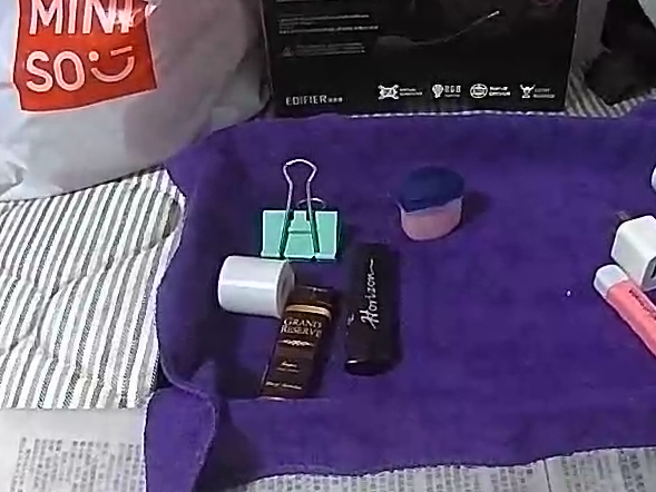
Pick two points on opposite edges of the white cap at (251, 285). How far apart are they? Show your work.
Actual size ≈ 3.8 cm
Edges: (217, 282), (293, 290)
Apparent size = sqrt((293 - 217)^2 + (290 - 282)^2) = 76 px
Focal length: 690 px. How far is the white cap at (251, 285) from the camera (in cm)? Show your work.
Depth = focal length * actual size / apparent size = 690 * 3.8 / 76 = 34.5 cm
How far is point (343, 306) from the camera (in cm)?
34.5
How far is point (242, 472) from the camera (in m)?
0.283
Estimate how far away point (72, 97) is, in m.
0.347
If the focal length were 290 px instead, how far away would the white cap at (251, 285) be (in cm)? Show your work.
Depth = focal length * actual size / apparent size = 290 * 3.8 / 76 = 14.5 cm
